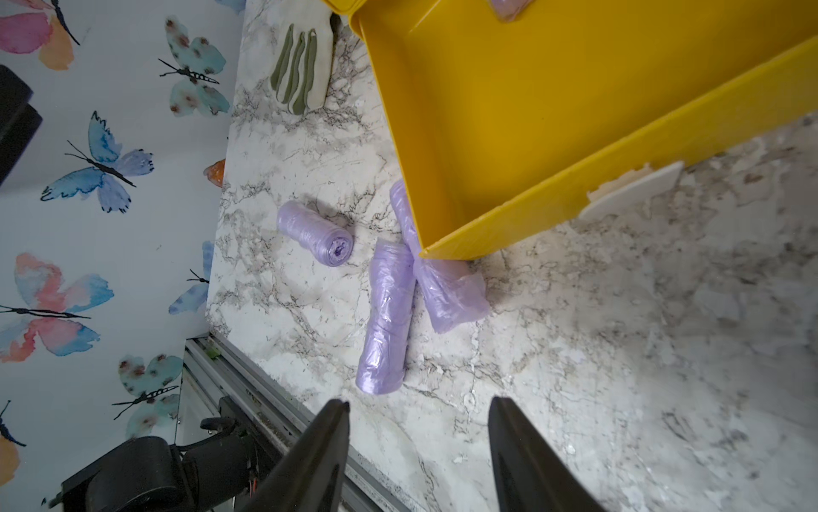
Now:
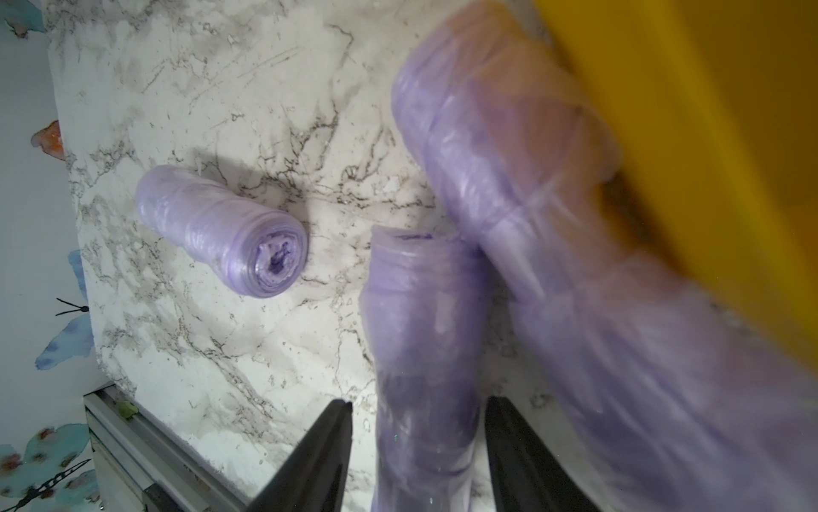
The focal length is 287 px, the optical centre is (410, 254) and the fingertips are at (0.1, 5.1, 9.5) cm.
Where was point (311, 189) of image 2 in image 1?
[358, 221]
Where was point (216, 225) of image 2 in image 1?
[316, 230]
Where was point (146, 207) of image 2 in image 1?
[282, 219]
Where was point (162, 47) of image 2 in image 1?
[300, 142]
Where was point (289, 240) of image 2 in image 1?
[345, 241]
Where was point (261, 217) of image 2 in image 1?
[335, 230]
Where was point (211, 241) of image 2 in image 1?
[313, 236]
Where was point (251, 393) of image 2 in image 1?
[307, 327]
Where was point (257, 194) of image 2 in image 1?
[333, 220]
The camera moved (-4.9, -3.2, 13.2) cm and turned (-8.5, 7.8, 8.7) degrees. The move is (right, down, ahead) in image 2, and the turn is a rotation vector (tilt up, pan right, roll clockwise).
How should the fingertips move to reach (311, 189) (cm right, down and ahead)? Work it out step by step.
Same point in image 1: (358, 221)
Lens distortion: small
Corrected for the turn = (358, 221) rotated by (8.5, -7.8, -8.7) degrees = (306, 187)
Shift in x = 306 - 311 = -5 px, too small to triangulate
Depth ≈ 13.0 cm
Right of the camera ≈ -4.5 cm
Down from the camera ≈ -2.7 cm
From the fingertips = (right, down, depth) - fingertips = (-4.5, -2.7, 13.0) - (0.1, 5.1, 9.5) = (-4.6, -7.8, 3.5) cm
Between the fingers? no
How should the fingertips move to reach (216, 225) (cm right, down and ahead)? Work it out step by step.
Same point in image 1: (316, 230)
Lens distortion: small
Corrected for the turn = (316, 230) rotated by (8.5, -7.8, -8.7) degrees = (262, 203)
Shift in x = 262 - 216 = 46 px
Pixels from centre = 262 - 410 = -148 px
Depth = (focal length · move right - pixels from centre · move ahead) / shift = (287 · (-4.9) - (-148) · 13.2) / 46 = (-1406.3 - (-1953.6)) / 46 = 547.3 / 46 = 11.9 cm
Right of the camera = (x - centre x) · depth / focal length = (216 - 410) · 11.9 / 287 = -8.0 cm
Down from the camera = (y - centre y) · depth / focal length = (225 - 254) · 11.9 / 287 = -1.2 cm
From the fingertips = (right, down, depth) - fingertips = (-8.0, -1.2, 11.9) - (0.1, 5.1, 9.5) = (-8.1, -6.3, 2.4) cm
Between the fingers? no
